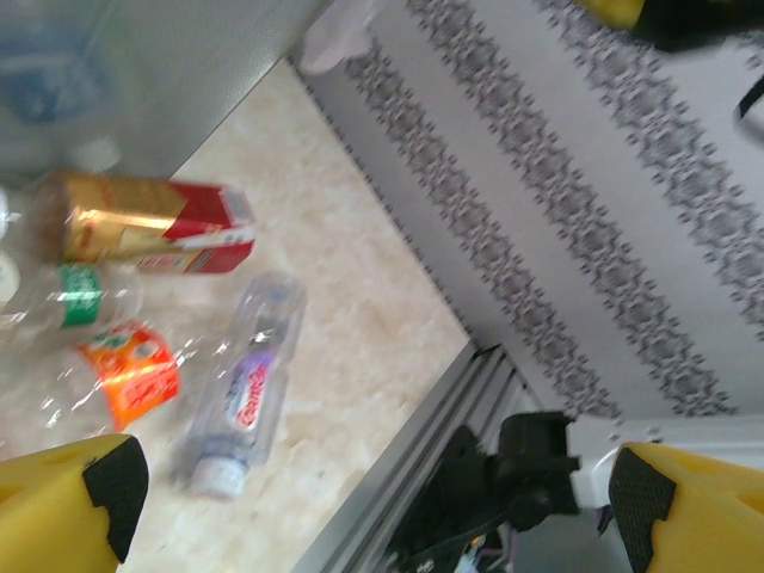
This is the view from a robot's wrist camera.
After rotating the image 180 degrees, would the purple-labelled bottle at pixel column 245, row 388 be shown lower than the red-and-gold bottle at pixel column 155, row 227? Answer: no
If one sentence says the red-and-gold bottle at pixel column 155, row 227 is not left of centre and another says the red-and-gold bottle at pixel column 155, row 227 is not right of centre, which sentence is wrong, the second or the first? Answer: the first
